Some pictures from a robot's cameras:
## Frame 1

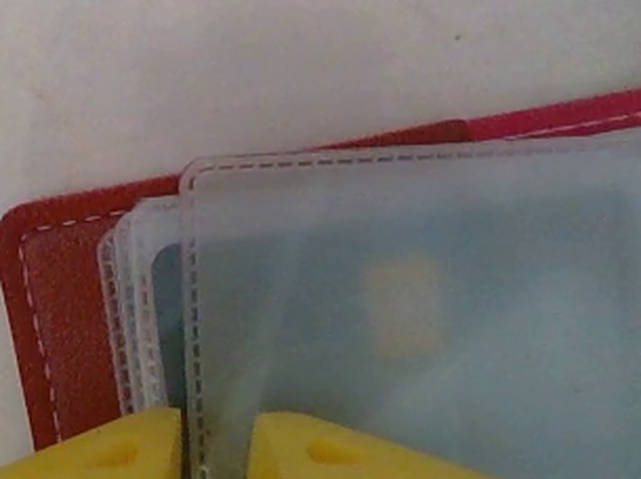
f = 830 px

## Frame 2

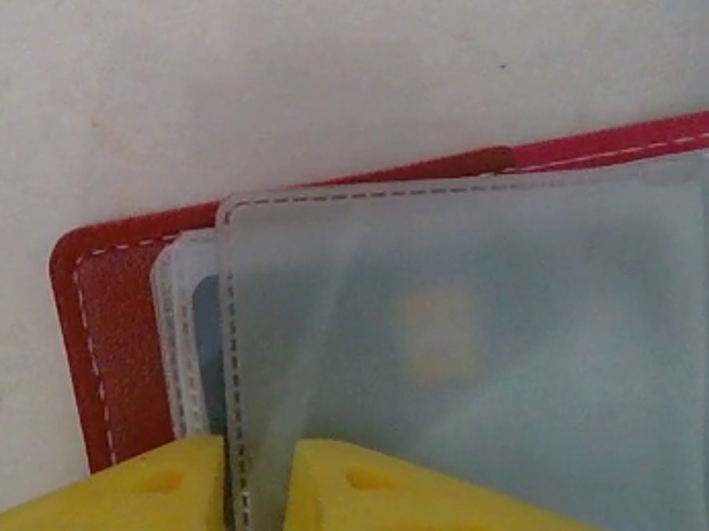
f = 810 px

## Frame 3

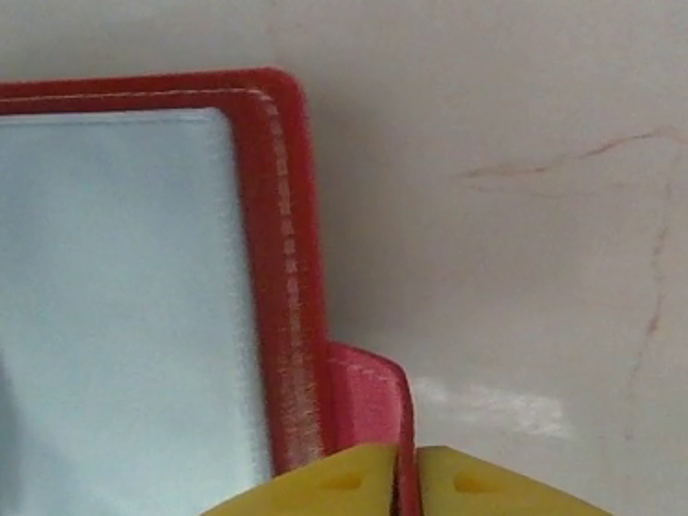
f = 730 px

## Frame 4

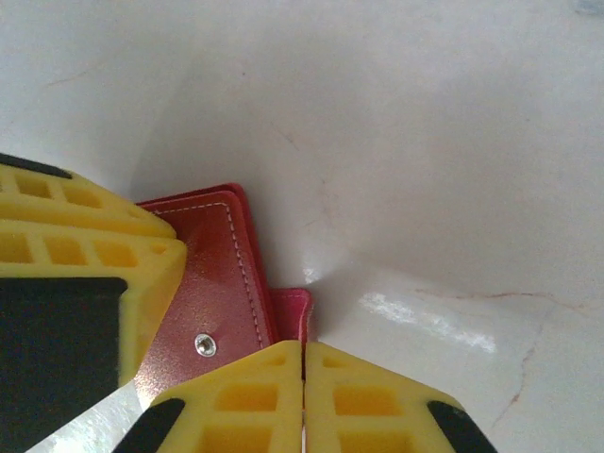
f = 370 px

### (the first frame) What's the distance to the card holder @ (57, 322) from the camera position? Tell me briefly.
Depth: 9.8 cm.

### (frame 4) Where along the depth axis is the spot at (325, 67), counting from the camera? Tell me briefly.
10.9 cm from the camera.

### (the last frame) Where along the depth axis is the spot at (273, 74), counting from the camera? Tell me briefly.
Somewhere near 11.6 cm.

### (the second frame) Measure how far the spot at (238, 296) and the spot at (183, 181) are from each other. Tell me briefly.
Roughly 1.6 cm.

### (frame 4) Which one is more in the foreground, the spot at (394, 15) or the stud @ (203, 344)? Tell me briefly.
Going with the spot at (394, 15).

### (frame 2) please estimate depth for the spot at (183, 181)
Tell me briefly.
It's roughly 9.9 cm from the lens.

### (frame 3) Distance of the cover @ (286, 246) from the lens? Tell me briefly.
Somewhere near 12.4 cm.

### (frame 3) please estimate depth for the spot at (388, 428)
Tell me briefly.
The depth is 12.4 cm.

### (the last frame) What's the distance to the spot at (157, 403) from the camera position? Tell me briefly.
It's about 6.3 cm away.

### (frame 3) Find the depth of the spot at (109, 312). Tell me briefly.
The camera is 12.5 cm from the spot at (109, 312).

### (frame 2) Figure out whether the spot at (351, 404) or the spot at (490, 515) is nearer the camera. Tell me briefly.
The spot at (490, 515) is closer.

